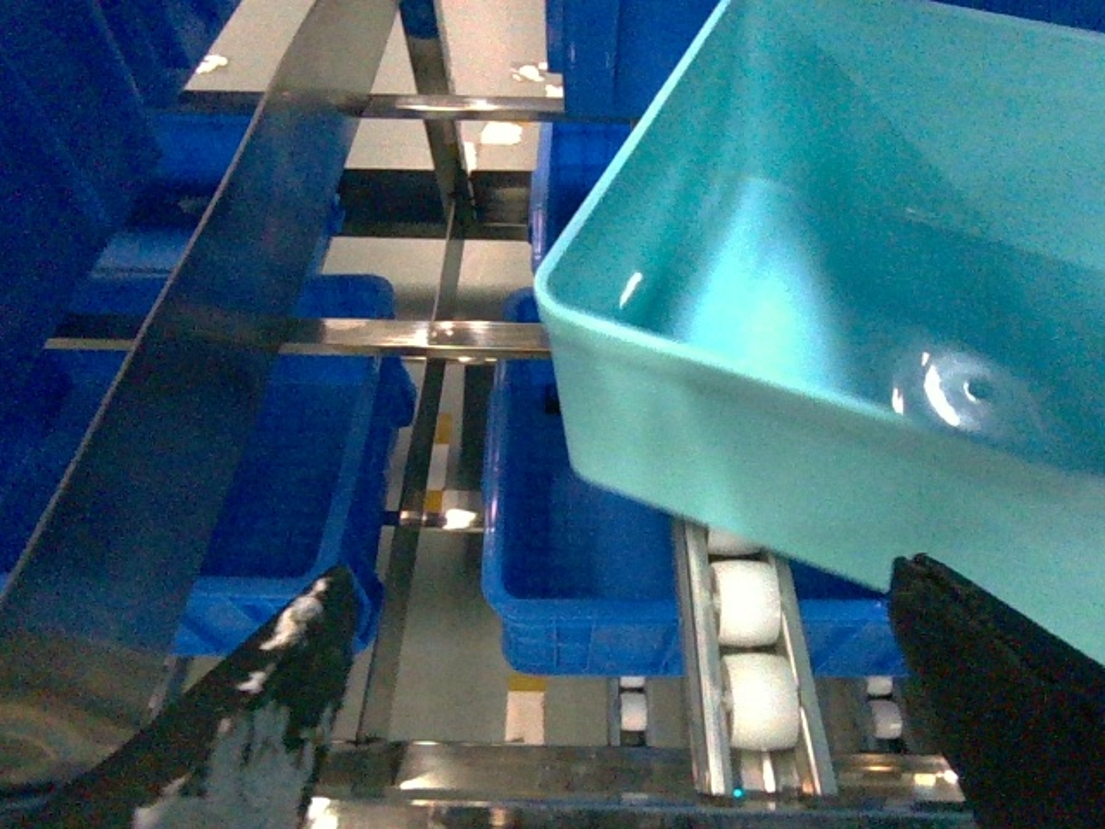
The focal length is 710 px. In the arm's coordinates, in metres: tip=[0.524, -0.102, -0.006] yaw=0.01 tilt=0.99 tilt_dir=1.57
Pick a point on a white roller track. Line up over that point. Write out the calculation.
White roller track: pixel (745, 622)
Spot straight below the gripper: (593, 698)
Offset right in the image ≈ 0.053 m
Offset up in the image ≈ 0.023 m
Image right, in the arm's axes = (cos(yaw), sin(yaw)) = (cos(0.01), sin(0.01)) = (1.000, 0.010)
Image up, in the arm's axes = (-sin(yaw), cos(yaw)) = (-0.010, 1.000)
Move = offset right * image right + offset up * image up = 0.053 * (1.000, 0.010) + 0.023 * (-0.010, 1.000) = (0.053, 0.024) m
Goal = tip + move = (0.524, -0.102) + (0.053, 0.024) = (0.577, -0.078) m
Distance to move = sqrt(0.053^2 + 0.024^2) = 0.058 m
Lined up to begin with (within 0.02 m)? 0.058 >= 0.02, so no
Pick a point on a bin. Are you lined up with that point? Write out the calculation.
Bin: pixel (831, 344)
Spot straight below the gripper: (593, 698)
Offset right in the image ≈ 0.127 m
Offset up in the image ≈ 0.169 m
Image right, in the arm's axes = (cos(yaw), sin(yaw)) = (cos(0.01), sin(0.01)) = (1.000, 0.010)
Image up, in the arm's axes = (-sin(yaw), cos(yaw)) = (-0.010, 1.000)
Move = offset right * image right + offset up * image up = 0.127 * (1.000, 0.010) + 0.169 * (-0.010, 1.000) = (0.125, 0.170) m
Goal = tip + move = (0.524, -0.102) + (0.125, 0.170) = (0.649, 0.068) m
Distance to move = sqrt(0.125^2 + 0.170^2) = 0.211 m
Lined up (within 0.02 m)? 0.211 >= 0.02, so no
